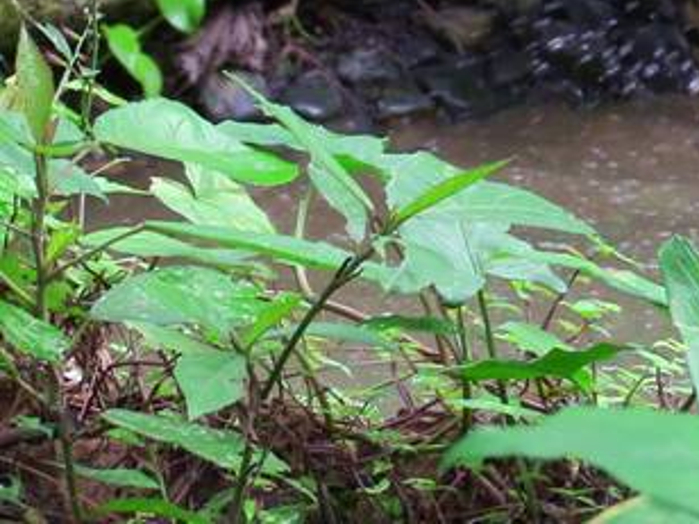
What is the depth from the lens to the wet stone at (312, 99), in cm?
871.3
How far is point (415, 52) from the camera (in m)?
8.88
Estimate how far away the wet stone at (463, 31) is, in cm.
893.0
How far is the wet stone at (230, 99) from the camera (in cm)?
858.4
